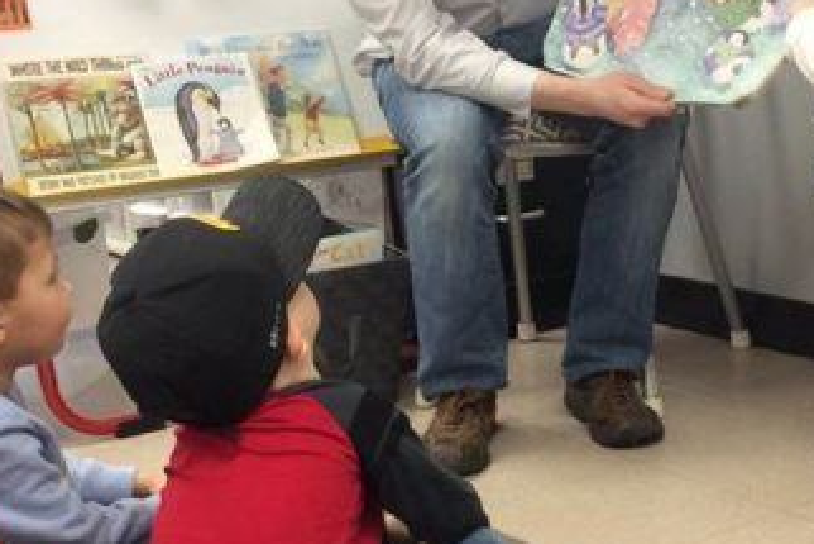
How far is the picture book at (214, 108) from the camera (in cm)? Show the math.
Edges: (187, 56), (217, 172)
Real size ≈ 19.7 cm
Size in the image = sqrt((217 - 187)^2 + (172 - 56)^2) = 120 px
Focal length ≈ 1330 px
Distance from the camera = focal length * real size / size in the image = 1330 * 19.7 / 120 = 218.3 cm
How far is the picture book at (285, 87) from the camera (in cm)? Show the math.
Edges: (190, 43), (360, 150)
Real size ≈ 34.3 cm
Size in the image = sqrt((360 - 190)^2 + (150 - 43)^2) = 201 px
Distance from the camera = focal length * real size / size in the image = 1330 * 34.3 / 201 = 227.0 cm
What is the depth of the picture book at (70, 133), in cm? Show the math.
Edges: (10, 132), (142, 111)
Real size ≈ 20.9 cm
Size in the image = sqrt((142 - 10)^2 + (132 - 111)^2) = 134 px
Distance from the camera = focal length * real size / size in the image = 1330 * 20.9 / 134 = 207.4 cm
